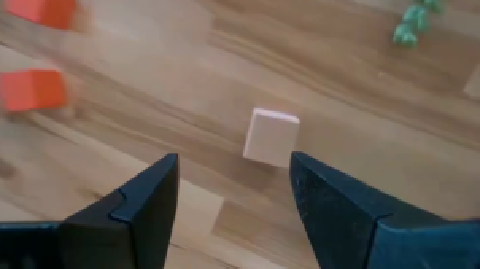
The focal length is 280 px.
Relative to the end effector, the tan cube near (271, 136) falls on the right.
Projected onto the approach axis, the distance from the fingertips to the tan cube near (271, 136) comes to 6.5 cm.
